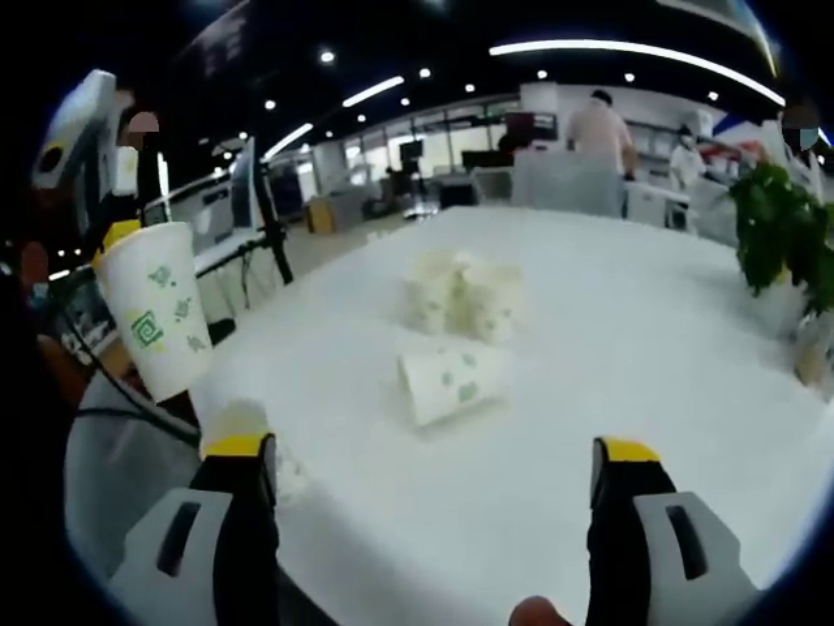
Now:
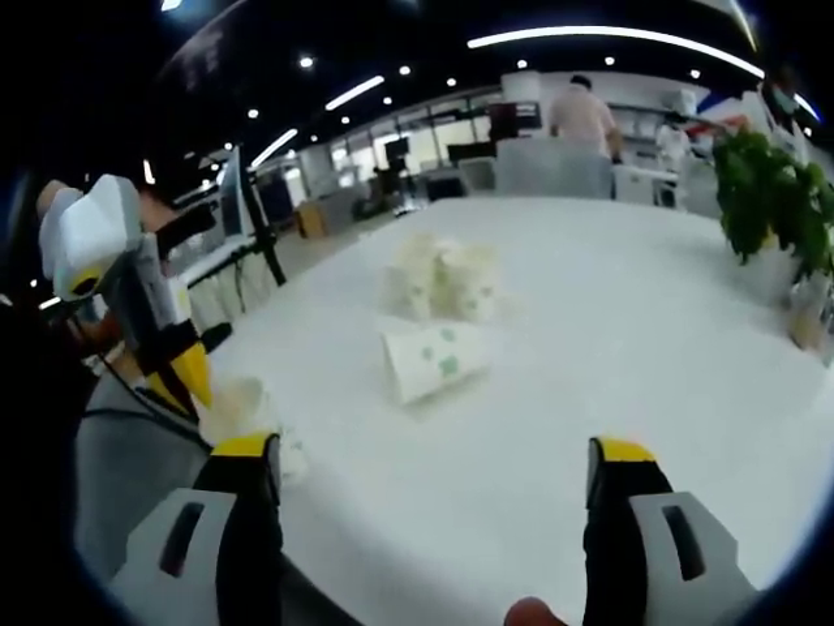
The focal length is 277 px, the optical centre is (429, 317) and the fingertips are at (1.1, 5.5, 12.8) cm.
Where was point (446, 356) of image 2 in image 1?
[466, 382]
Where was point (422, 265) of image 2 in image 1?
[440, 281]
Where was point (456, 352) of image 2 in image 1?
[476, 378]
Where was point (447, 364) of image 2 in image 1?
[465, 389]
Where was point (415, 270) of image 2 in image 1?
[432, 285]
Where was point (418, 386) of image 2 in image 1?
[434, 410]
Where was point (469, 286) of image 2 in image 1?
[488, 306]
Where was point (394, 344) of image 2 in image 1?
[412, 368]
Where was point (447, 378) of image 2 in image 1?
[464, 403]
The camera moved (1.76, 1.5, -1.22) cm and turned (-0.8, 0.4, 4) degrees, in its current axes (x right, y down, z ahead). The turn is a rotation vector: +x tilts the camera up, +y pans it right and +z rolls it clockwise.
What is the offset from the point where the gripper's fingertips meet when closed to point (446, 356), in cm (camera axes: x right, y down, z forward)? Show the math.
In image 1: (466, 382)
Lens distortion: small
With the camera's turn undone = (466, 382) rotated by (0.8, -0.4, -4) degrees = (468, 375)
Shift in x = 468 − 446 = 22 px
Pixels from centre = 468 − 429 = 39 px
Depth = (focal length × move right − pixels from centre × move ahead) / shift = (277 × 1.76 − 39 × (-1.22)) / 22 = (487.52 − (-47.58)) / 22 = 535.1 / 22 = 24.3 cm
Right of the camera = (x − centre x) × depth / focal length = (446 − 429) × 24.3 / 277 = 1.5 cm
Down from the camera = (y − centre y) × depth / focal length = (356 − 317) × 24.3 / 277 = 3.4 cm
Offset = (right, down, depth) − fingertips = (1.5, 3.4, 24.3) − (1.1, 5.5, 12.8) = (0.4, -2.1, 11.5) cm
Would closing now pinch that exact spot? no
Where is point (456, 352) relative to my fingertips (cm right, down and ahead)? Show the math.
In image 1: (476, 378)
Lens distortion: small
With the camera's turn undone = (476, 378) rotated by (0.8, -0.4, -4) degrees = (478, 371)
Shift in x = 478 − 456 = 22 px
Pixels from centre = 478 − 429 = 49 px
Depth = (focal length × move right − pixels from centre × move ahead) / shift = (277 × 1.76 − 49 × (-1.22)) / 22 = (487.52 − (-59.78)) / 22 = 547.3 / 22 = 24.9 cm
Right of the camera = (x − centre x) × depth / focal length = (456 − 429) × 24.9 / 277 = 2.4 cm
Down from the camera = (y − centre y) × depth / focal length = (352 − 317) × 24.9 / 277 = 3.1 cm
Offset = (right, down, depth) − fingertips = (2.4, 3.1, 24.9) − (1.1, 5.5, 12.8) = (1.3, -2.4, 12.1) cm
Would closing now pinch that exact spot? no
